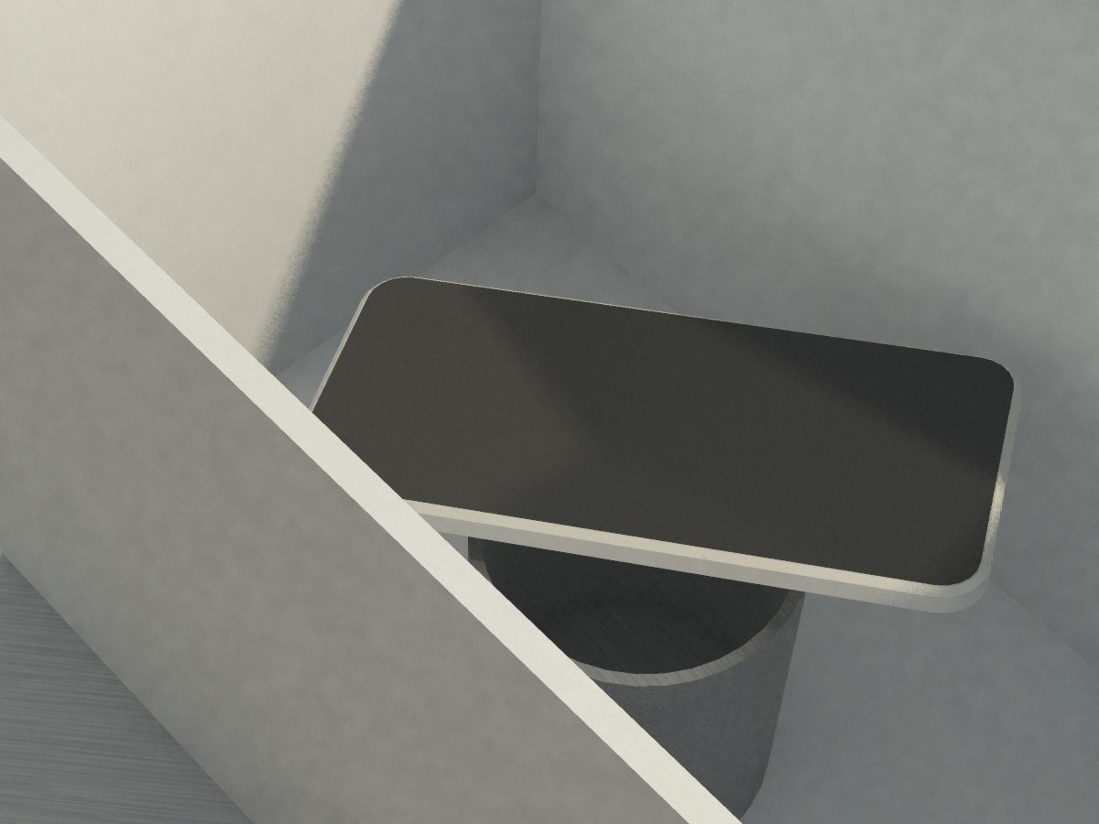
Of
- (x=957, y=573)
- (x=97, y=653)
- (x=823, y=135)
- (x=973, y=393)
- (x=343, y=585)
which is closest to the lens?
(x=343, y=585)

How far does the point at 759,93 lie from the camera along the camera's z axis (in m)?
0.614

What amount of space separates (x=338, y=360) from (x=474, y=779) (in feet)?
0.484

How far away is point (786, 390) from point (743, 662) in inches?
2.61

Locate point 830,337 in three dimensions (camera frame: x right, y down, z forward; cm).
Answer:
(6.6, -1.8, 57.5)

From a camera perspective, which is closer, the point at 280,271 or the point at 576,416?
the point at 576,416

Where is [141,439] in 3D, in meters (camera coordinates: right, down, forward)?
(-0.084, 0.006, 0.499)

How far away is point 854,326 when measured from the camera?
0.644m

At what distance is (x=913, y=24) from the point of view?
55.0 cm

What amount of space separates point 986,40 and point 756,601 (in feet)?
0.519

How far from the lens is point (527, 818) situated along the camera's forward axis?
1.473 ft

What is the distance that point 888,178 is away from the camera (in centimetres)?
59.3

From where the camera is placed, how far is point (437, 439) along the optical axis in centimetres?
55.6

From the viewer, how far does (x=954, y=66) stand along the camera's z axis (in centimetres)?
54.8

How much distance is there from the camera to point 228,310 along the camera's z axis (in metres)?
0.658

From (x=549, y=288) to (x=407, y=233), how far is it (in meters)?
0.048

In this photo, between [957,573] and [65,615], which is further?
[65,615]

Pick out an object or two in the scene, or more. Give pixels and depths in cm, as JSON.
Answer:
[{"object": "phone", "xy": [680, 439], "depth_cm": 55.2}]
